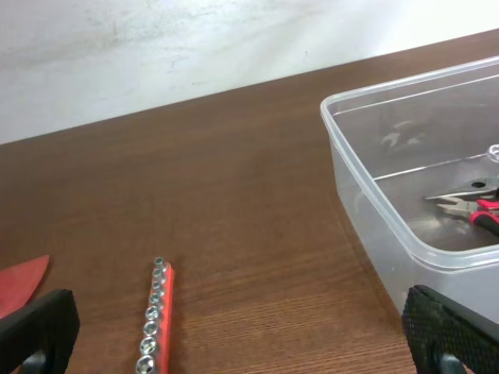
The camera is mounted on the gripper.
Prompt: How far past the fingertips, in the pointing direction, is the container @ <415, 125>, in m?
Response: Around 0.237 meters to go.

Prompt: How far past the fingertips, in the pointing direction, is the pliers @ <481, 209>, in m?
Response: Around 0.173 meters to go.

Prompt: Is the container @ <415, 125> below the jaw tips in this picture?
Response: No.

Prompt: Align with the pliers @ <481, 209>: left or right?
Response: Right!

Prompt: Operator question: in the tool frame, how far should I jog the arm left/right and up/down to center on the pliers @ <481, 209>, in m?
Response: Move the gripper 0.197 meters to the right and 0.071 meters down.

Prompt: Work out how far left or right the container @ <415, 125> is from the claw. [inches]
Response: Should be 6.3 inches to the right.

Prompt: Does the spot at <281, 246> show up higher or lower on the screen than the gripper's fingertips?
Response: The spot at <281, 246> is higher in the image.

